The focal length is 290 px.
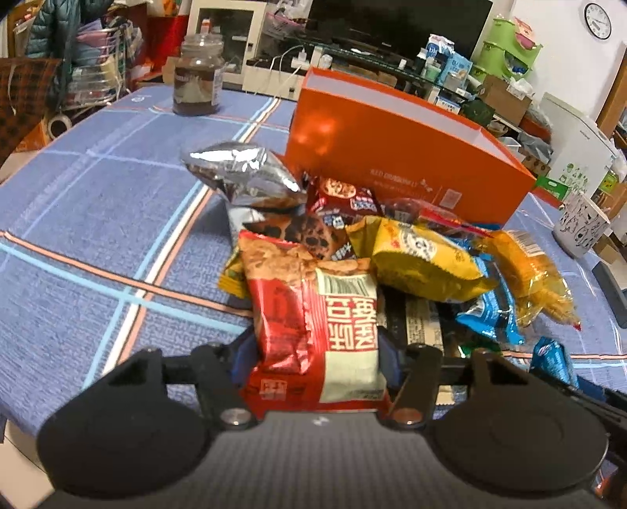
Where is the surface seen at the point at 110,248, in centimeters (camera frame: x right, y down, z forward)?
(-16.8, -0.9, 18.6)

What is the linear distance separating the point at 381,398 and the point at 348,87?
386 mm

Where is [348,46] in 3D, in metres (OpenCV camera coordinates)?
(0.145, -1.228, 1.347)

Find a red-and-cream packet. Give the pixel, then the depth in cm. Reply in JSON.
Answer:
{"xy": [314, 325], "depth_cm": 13.6}

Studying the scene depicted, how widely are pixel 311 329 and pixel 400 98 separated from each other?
375 millimetres

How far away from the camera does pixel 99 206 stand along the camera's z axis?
21.2 cm

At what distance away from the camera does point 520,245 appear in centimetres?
21.6

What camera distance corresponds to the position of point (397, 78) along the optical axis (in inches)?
54.28

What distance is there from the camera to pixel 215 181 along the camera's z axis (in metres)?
0.187

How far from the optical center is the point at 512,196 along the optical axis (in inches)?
11.39

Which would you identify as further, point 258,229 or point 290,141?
point 290,141

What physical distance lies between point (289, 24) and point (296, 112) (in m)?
1.529

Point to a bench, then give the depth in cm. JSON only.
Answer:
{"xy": [78, 219], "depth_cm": 19.3}

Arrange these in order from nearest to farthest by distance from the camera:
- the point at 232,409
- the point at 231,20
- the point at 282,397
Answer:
the point at 232,409 < the point at 282,397 < the point at 231,20

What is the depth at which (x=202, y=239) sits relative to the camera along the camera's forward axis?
21.7cm

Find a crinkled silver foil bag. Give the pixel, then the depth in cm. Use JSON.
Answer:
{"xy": [243, 176], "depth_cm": 18.7}

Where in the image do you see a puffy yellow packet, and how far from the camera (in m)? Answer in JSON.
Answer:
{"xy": [423, 259], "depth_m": 0.153}

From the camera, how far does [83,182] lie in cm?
22.7

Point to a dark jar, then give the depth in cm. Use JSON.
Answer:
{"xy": [198, 74], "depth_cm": 33.7}

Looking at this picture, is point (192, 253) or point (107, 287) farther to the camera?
point (192, 253)

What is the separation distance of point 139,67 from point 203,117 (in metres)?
1.358

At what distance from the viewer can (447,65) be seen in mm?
1243
